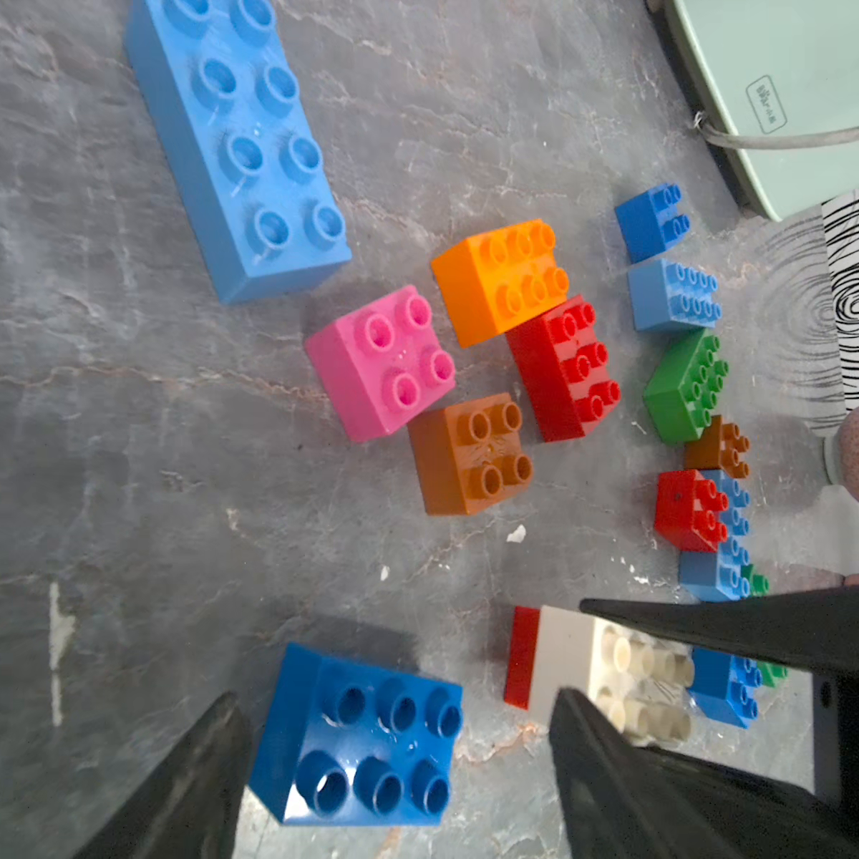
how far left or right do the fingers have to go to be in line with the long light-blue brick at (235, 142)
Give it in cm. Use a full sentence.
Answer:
Relative to the jaws, the side-to-side position of the long light-blue brick at (235, 142) is 3.6 centimetres to the left.
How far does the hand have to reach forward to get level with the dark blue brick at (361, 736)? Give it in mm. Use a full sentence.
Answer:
The axial distance from the jaws to the dark blue brick at (361, 736) is 8 millimetres.
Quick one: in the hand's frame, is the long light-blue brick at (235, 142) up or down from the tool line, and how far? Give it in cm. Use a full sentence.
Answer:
The gripper's vertical error to the long light-blue brick at (235, 142), expressed in its own frame, is 9.4 centimetres up.
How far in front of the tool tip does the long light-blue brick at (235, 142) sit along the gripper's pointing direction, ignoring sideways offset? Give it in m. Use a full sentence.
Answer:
Along the tool axis, the long light-blue brick at (235, 142) sits beyond the tool tip by 0.062 metres.
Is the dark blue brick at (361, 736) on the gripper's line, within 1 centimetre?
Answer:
Nope
